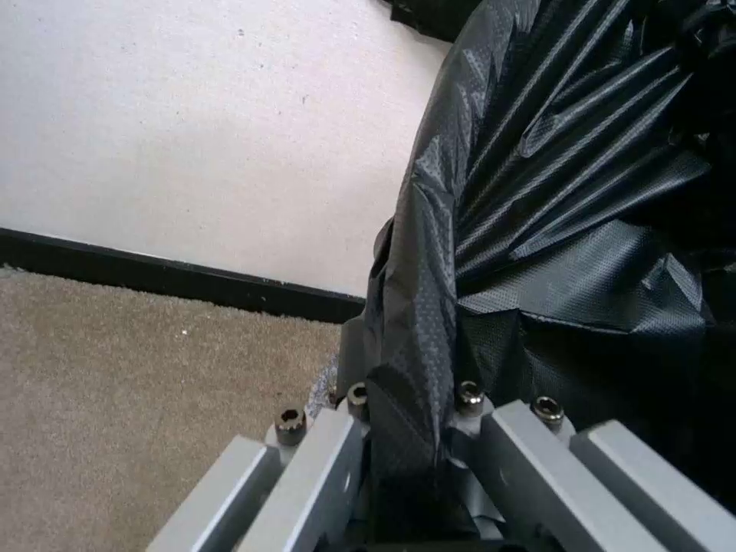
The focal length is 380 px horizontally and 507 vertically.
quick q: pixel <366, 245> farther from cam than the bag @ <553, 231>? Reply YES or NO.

YES

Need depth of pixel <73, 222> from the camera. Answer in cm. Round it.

49 centimetres

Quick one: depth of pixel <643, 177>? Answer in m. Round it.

0.17 metres

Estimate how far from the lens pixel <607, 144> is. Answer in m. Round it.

0.17 metres

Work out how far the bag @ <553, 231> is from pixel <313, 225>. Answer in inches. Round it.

16 inches

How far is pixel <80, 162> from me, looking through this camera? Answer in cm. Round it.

45 centimetres

